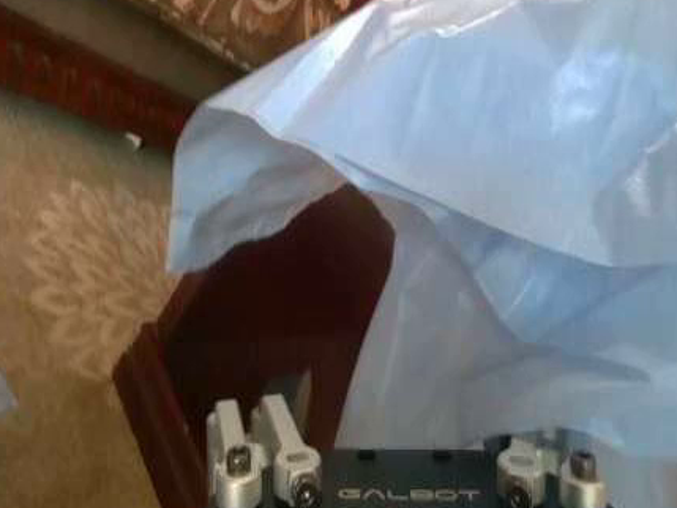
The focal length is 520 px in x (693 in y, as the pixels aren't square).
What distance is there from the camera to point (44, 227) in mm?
749

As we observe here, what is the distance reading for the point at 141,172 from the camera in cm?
101.5

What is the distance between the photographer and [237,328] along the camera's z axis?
65.9 cm

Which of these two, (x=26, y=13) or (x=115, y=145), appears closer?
(x=26, y=13)

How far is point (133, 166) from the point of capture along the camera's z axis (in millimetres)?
1012

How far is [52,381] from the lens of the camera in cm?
61.8

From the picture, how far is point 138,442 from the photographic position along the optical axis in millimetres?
646

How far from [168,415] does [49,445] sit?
121 millimetres

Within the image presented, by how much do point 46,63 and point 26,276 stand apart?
9.36 inches

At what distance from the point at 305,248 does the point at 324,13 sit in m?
0.464

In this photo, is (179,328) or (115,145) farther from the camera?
(115,145)

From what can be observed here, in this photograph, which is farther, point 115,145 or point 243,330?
point 115,145

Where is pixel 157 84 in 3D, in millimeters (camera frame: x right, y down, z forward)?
(-314, -222, 900)

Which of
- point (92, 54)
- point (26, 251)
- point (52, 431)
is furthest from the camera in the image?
point (92, 54)

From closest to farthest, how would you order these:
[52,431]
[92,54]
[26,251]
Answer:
[52,431]
[26,251]
[92,54]

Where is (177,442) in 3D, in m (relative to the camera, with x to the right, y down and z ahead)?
(-0.186, 0.163, 0.615)

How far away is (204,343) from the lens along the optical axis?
65.9cm

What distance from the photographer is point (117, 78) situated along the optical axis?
0.839 m

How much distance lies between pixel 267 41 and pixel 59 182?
1.221 ft

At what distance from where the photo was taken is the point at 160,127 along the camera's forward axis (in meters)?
0.941

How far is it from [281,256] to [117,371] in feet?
0.791

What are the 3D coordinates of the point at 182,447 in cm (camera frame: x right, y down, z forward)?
(-17.9, 16.7, 61.2)

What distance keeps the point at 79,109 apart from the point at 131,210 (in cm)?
15.9
